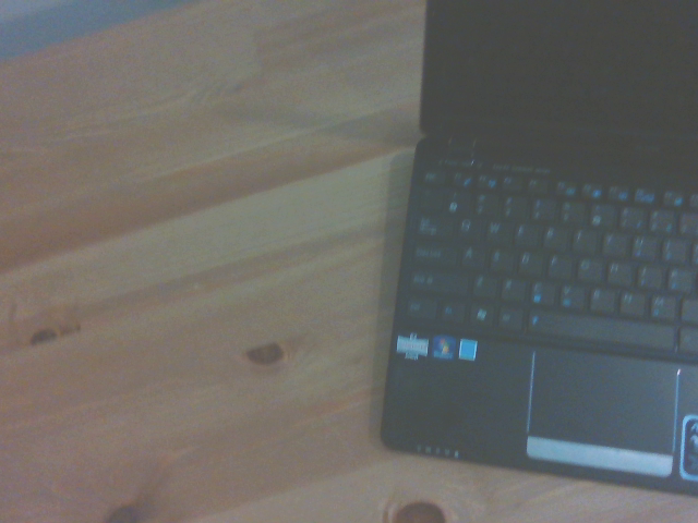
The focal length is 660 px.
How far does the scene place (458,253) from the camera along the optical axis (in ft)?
1.40

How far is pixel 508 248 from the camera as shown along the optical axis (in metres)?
0.42

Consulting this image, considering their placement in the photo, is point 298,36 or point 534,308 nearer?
point 534,308

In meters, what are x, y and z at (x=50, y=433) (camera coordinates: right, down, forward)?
(-0.196, 0.109, 0.442)

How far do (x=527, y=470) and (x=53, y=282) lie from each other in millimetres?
341

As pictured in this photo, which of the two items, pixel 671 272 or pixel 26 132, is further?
pixel 26 132

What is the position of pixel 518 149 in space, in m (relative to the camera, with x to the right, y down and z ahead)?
(0.115, -0.080, 0.442)

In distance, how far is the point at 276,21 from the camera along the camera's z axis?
50.9cm

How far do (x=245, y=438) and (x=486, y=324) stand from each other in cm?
17.1

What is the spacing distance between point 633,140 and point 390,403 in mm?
229

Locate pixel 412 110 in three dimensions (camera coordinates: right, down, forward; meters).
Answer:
(0.048, -0.115, 0.478)

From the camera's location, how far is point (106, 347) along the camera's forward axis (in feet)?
1.49

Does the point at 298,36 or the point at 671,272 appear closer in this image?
the point at 671,272

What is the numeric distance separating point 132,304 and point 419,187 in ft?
0.70

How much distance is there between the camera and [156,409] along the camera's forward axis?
439 mm

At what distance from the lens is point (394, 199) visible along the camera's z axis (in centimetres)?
46.1

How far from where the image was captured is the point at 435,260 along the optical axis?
426mm

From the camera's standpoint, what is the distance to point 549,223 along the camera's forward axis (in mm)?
424

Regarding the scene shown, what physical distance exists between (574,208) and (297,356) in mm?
204

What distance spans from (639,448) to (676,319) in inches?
3.15

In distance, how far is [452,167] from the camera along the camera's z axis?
0.44m
